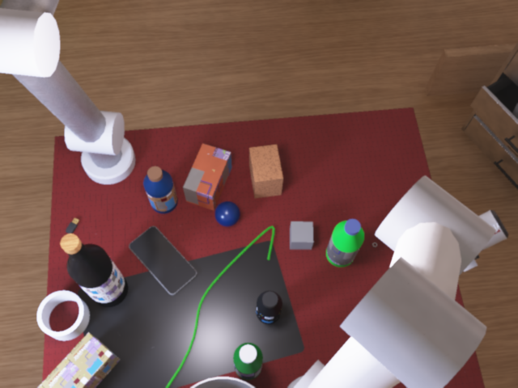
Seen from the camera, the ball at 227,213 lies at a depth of 1.23 m.
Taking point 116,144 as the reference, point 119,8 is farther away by 1.32 m.
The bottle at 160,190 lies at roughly 1.19 m from the camera.
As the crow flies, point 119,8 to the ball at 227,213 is 1.66 m.
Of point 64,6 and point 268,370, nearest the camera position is point 268,370.
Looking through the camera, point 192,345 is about 1.16 m away.
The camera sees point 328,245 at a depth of 1.22 m.
